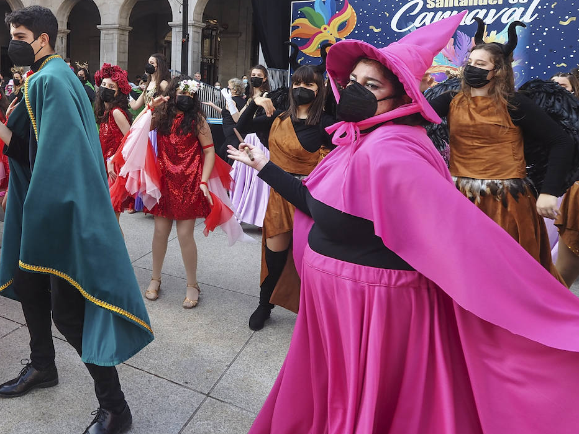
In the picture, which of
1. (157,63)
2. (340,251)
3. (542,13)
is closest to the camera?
(340,251)

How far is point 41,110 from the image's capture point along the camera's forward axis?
2.17 metres

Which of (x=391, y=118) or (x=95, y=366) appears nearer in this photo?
(x=391, y=118)

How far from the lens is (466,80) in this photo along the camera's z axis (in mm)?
3061

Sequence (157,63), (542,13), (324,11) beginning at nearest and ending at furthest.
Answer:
(157,63), (542,13), (324,11)

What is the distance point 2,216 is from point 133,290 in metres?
5.58

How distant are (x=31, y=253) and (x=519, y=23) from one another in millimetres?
2958

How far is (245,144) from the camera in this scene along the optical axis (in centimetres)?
230

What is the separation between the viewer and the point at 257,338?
366cm

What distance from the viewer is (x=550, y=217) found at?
2865mm

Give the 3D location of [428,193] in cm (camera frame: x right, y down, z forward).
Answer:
(40, -7, 157)

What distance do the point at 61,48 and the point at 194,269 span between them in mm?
21902

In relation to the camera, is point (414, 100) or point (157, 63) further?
point (157, 63)

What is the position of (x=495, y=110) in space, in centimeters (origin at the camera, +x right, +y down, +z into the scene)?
(114, -59, 302)

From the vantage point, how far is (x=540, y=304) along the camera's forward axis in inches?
62.3

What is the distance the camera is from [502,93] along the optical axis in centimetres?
301

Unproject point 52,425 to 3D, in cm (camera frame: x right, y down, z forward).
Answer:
(-113, 100, 246)

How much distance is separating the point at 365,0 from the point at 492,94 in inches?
329

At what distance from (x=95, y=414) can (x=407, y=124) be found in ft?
6.51

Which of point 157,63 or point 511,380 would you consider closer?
point 511,380

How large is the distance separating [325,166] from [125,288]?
3.28 feet

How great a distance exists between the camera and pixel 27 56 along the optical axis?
231 cm

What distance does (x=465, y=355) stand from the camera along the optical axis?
171 centimetres
